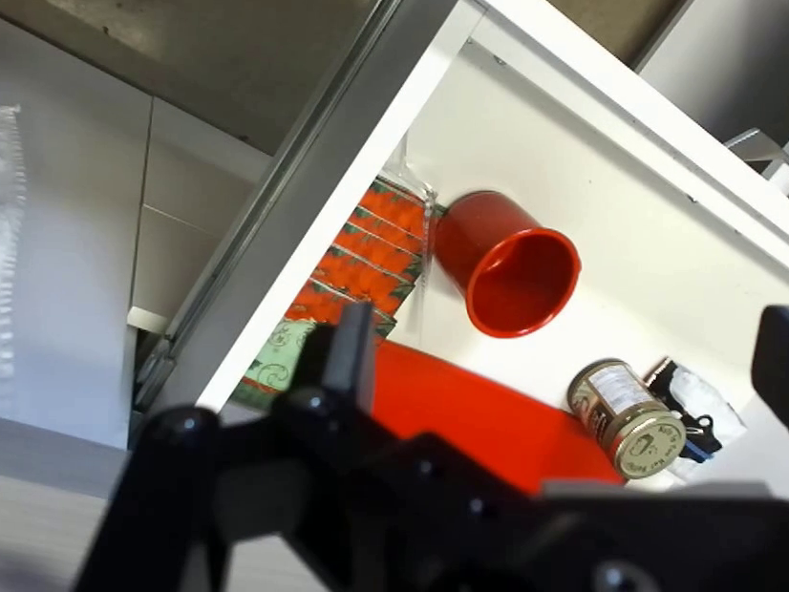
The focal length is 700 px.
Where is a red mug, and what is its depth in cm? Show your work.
Location: (524, 289)
Edges: (473, 193), (544, 323)
Apparent size = √((544 − 473)² + (323 − 193)²) = 148 px
Actual size ≈ 11.9 cm
Depth = focal length × actual size / apparent size = 700 × 11.9 / 148 = 56.3 cm
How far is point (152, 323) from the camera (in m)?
0.589
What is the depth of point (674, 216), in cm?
61.5
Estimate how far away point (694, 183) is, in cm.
43.2
